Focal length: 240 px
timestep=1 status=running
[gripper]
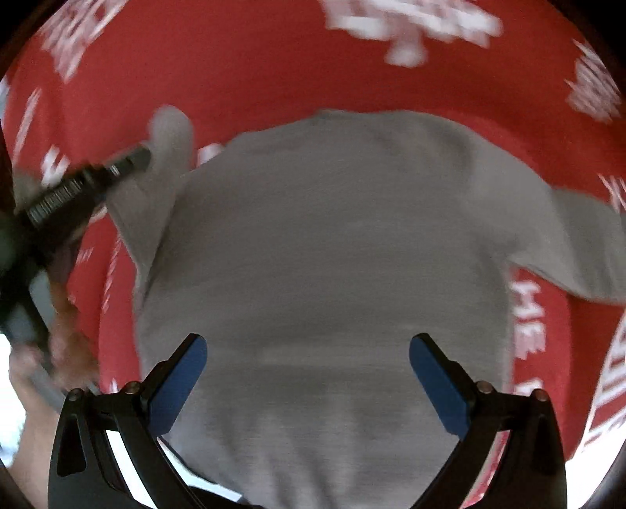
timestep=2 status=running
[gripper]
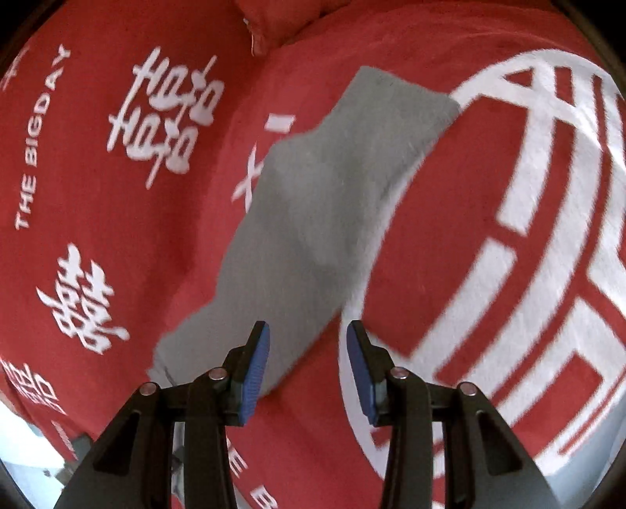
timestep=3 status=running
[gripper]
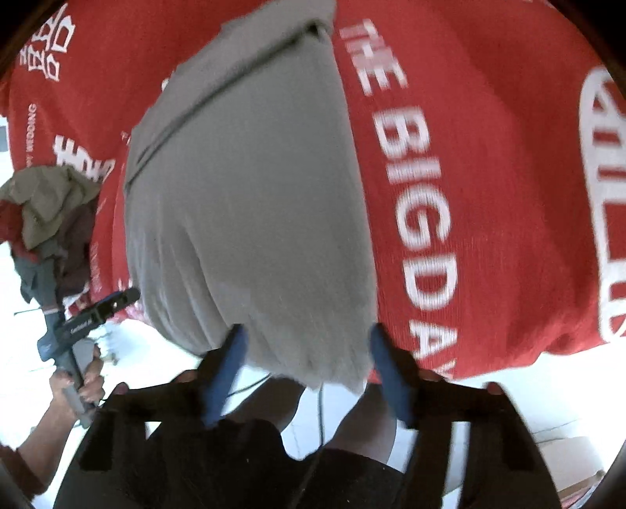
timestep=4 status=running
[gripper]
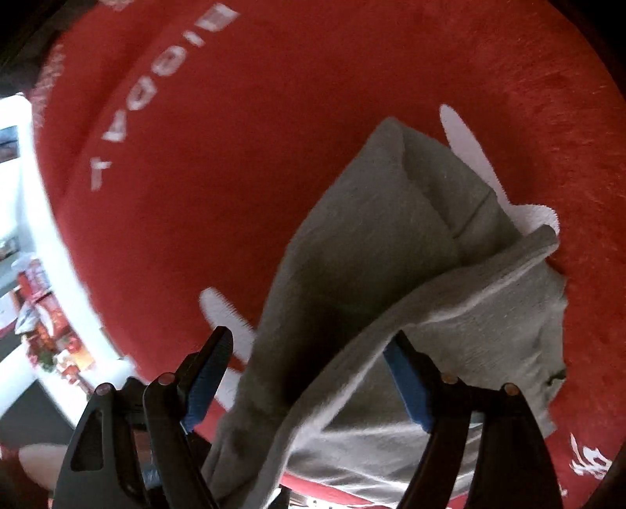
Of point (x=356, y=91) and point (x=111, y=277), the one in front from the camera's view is point (x=356, y=91).
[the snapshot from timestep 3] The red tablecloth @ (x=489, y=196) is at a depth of 0.11 m.
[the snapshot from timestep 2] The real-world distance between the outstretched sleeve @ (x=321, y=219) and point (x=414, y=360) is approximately 0.12 m.
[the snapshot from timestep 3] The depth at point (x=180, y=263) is 0.23 m.
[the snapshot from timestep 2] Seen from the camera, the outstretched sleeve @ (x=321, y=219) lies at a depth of 0.18 m.
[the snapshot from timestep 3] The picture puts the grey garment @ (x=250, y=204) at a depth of 0.18 m.
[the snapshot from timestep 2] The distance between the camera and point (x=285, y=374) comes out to 0.20 m.
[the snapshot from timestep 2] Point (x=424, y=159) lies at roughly 0.13 m from the camera.
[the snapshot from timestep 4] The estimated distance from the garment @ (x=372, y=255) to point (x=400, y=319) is 0.03 m.
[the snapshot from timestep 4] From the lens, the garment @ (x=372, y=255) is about 0.11 m away.
